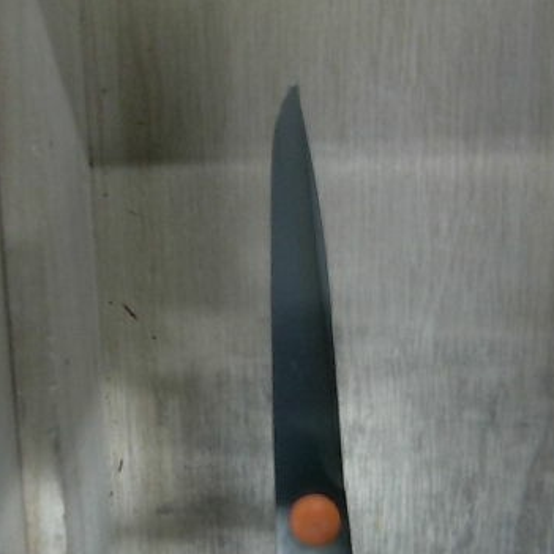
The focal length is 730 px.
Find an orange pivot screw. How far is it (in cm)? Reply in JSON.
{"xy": [313, 520], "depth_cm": 14.6}
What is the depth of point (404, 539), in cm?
20.5
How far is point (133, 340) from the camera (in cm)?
20.1
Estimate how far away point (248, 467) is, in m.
0.21
